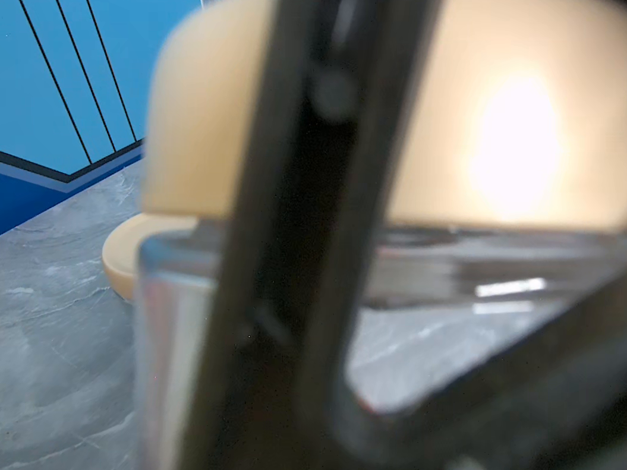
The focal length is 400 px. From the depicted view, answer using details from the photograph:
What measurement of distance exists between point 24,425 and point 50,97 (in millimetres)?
360

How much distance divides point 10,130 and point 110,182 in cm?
11.1

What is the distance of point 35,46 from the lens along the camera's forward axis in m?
0.529

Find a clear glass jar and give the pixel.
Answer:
[165, 359]

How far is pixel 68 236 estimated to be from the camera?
21.00 inches

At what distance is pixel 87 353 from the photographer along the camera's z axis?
1.343ft

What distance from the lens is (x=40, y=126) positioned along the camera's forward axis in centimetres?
55.9

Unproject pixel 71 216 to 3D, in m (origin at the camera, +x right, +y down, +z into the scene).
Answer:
(-0.282, -0.021, 0.562)

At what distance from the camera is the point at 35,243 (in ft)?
1.728

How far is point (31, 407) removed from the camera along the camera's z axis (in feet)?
1.231

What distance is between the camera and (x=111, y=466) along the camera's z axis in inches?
13.08

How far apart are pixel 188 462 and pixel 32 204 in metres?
0.632

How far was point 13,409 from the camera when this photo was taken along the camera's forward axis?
376mm

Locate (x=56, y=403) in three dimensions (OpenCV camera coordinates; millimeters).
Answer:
(-199, 127, 375)
